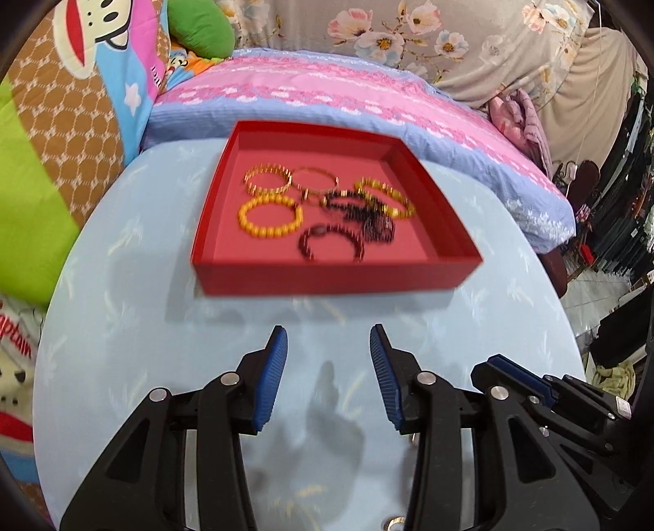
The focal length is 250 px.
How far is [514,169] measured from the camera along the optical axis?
509 millimetres

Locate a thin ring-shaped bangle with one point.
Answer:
(317,180)

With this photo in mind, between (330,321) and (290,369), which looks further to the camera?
(330,321)

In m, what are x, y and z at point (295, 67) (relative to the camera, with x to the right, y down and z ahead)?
(-0.101, -0.639, 0.621)

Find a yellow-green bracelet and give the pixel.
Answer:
(386,198)

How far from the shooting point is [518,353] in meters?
0.204

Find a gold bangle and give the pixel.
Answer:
(269, 180)

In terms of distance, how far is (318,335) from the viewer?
186mm

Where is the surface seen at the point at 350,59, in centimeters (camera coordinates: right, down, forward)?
(10.1, -90.4, 82.5)

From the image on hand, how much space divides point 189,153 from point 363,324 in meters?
0.327

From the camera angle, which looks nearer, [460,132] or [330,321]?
[330,321]

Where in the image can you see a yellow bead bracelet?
(270, 215)

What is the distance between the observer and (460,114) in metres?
0.765

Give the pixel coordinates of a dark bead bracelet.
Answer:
(331, 243)

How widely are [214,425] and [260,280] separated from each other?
122mm

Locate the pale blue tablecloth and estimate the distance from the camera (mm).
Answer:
(511, 327), 223 mm

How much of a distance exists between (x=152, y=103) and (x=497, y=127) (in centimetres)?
133.9

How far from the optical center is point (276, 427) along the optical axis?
0.139 m

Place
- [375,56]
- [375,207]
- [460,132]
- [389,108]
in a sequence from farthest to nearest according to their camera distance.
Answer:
[375,56], [460,132], [389,108], [375,207]

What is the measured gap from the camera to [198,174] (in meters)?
0.274

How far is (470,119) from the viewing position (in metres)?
0.777

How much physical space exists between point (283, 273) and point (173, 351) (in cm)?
10.3

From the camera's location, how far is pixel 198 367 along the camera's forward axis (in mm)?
151
